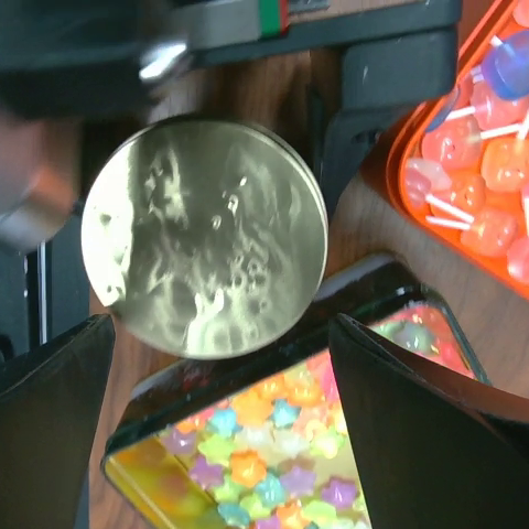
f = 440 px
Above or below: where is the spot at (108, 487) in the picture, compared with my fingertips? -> below
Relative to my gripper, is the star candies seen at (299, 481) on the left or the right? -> right
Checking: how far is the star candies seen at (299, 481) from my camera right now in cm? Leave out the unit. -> 25.1
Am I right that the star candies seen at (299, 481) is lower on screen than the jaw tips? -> yes
